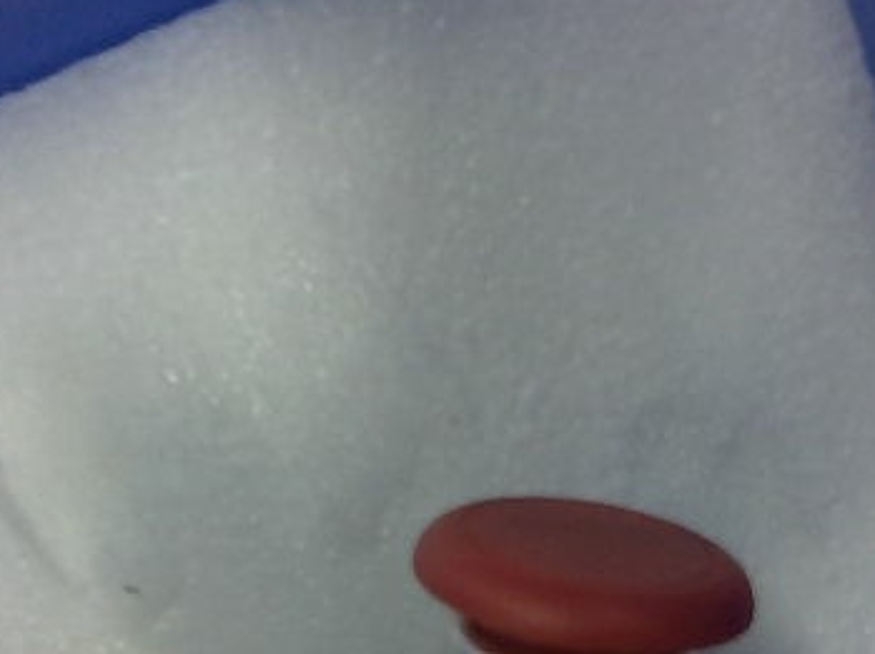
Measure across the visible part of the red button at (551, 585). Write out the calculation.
True size ≈ 3.9 cm
Opposite edges: (424, 585), (748, 585)
Size in the image = 748 − 424 = 324 px
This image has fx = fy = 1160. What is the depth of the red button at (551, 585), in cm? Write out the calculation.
Depth = focal length × true size / size in the image = 1160 × 3.9 / 324 = 14.0 cm
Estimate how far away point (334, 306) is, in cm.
16.1
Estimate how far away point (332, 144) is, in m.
0.156
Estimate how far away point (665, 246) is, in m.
0.160
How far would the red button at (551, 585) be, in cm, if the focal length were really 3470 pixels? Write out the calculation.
Depth = focal length × true size / size in the image = 3470 × 3.9 / 324 = 41.8 cm
